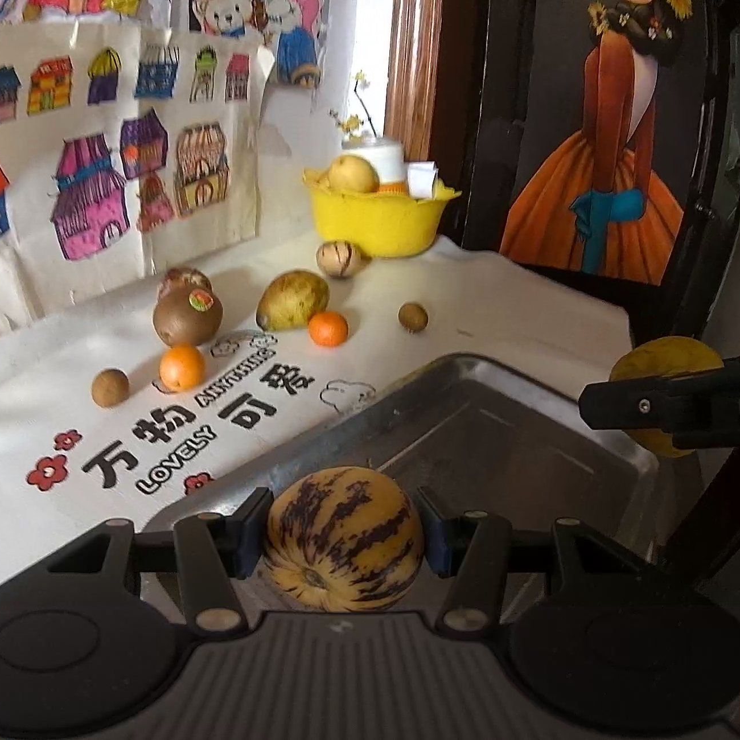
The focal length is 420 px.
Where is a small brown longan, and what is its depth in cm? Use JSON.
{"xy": [111, 383], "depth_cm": 26.9}
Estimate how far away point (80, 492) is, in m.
0.214
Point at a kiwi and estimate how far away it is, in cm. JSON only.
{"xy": [188, 314], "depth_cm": 31.7}
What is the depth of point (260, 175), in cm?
49.2
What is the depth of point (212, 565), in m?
0.077
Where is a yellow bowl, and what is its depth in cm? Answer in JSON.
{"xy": [390, 224], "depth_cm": 48.4}
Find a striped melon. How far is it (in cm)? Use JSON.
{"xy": [345, 535], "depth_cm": 10.9}
